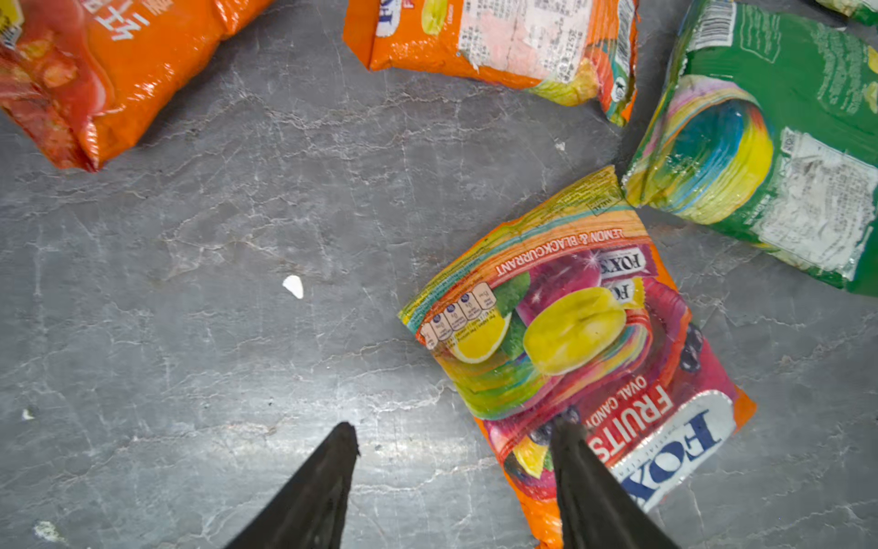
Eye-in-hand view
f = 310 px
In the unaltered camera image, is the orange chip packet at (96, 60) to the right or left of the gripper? left
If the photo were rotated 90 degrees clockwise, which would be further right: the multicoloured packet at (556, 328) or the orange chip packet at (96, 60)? the orange chip packet
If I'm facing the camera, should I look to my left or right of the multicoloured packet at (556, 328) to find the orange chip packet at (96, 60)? right
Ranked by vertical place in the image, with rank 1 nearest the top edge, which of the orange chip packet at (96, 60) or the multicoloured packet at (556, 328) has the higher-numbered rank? the multicoloured packet
